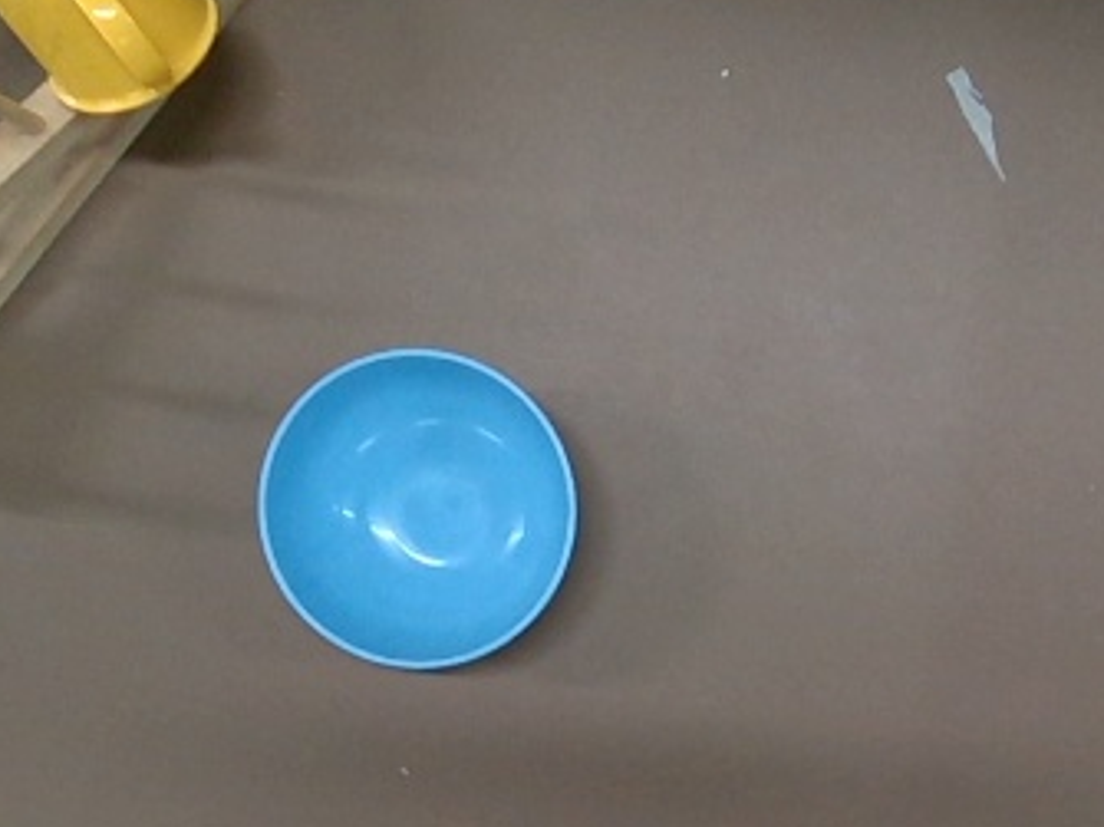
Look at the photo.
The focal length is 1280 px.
(1) how wide is the blue bowl at pixel x=416, y=482, more than 10 in? Reply YES or NO.
Solution: NO.
(2) How far does the camera sit from the blue bowl at pixel x=416, y=482?
Solution: Around 22.5 in.
